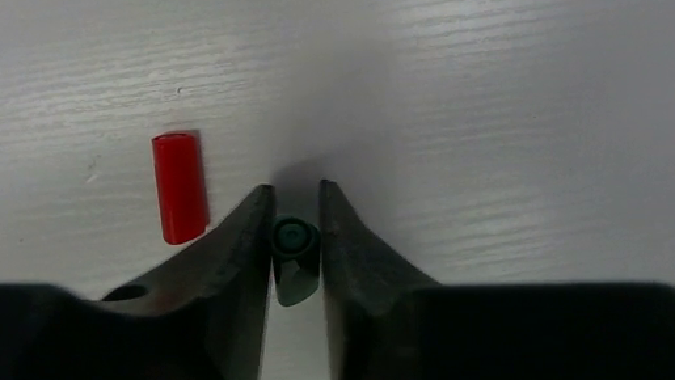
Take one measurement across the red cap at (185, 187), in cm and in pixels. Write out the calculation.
True size ~ 1.3 cm
Edges: (157, 190), (204, 185)
Size in pixels = sqrt((204 - 157)**2 + (190 - 185)**2) = 47 px
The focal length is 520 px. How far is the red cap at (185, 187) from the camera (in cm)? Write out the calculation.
Distance = focal length * true size / size in pixels = 520 * 1.3 / 47 = 14.4 cm
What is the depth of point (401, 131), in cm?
14.9
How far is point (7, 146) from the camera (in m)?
0.155
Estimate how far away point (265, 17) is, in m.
0.144
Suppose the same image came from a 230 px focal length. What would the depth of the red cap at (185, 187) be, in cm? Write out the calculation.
Distance = focal length * true size / size in pixels = 230 * 1.3 / 47 = 6.4 cm
